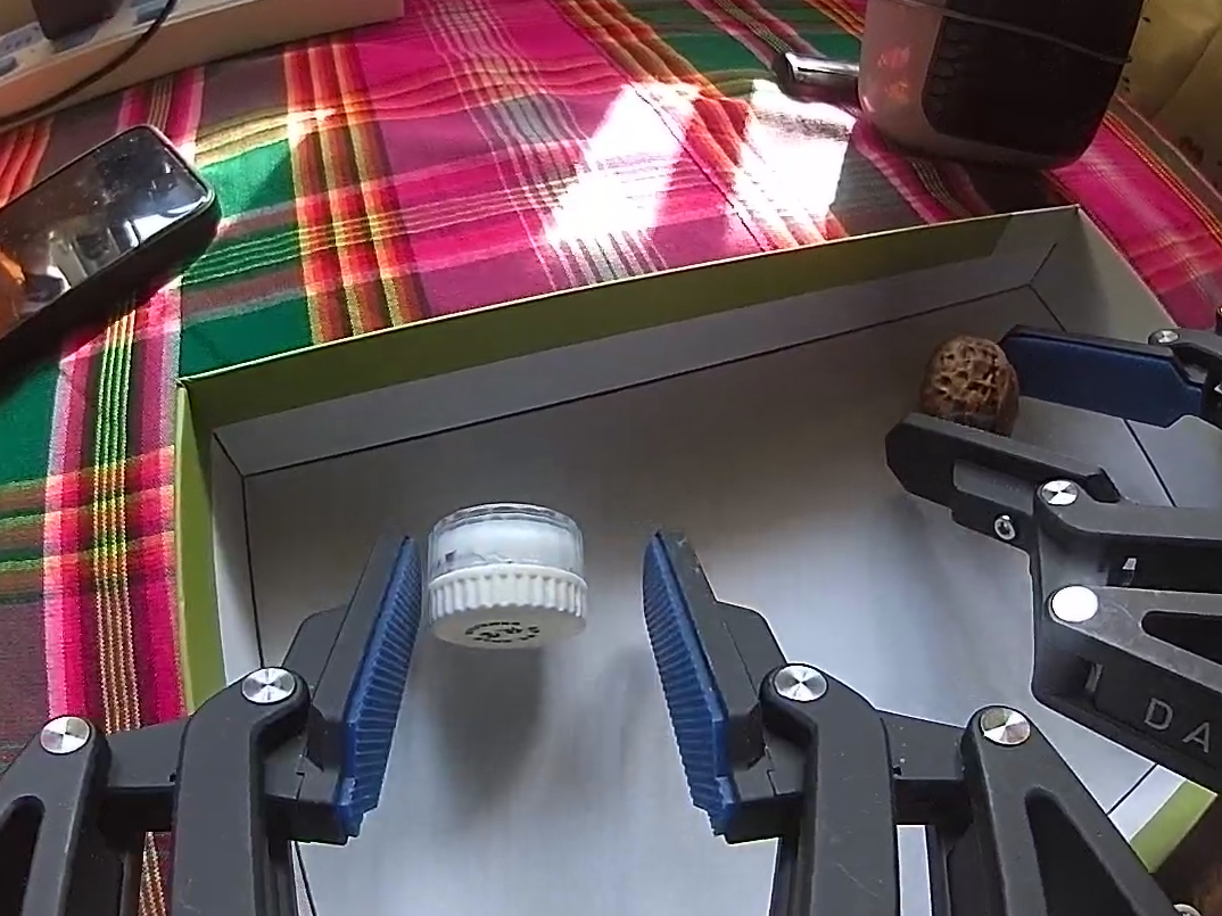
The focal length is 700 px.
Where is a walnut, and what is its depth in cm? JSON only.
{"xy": [971, 387], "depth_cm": 13.5}
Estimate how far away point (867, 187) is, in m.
0.213
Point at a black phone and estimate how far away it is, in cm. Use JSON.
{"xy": [7, 282], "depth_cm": 16.8}
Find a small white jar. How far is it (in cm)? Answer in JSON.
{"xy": [508, 575], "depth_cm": 10.5}
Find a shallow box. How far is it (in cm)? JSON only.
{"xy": [530, 328], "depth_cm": 13.5}
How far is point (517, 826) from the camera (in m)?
0.104
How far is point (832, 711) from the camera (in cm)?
7.1
